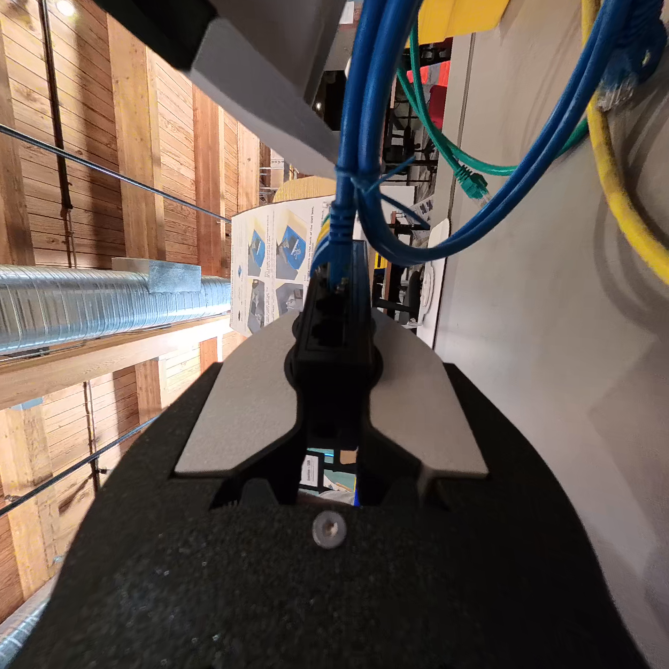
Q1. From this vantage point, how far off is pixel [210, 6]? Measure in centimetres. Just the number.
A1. 6.2

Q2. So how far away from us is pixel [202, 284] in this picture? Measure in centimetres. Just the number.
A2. 301.7

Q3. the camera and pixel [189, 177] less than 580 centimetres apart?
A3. Yes

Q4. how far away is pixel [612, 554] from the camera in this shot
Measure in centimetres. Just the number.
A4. 10.9

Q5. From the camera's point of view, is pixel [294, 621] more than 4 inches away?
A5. No

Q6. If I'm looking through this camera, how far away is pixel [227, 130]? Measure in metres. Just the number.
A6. 4.625

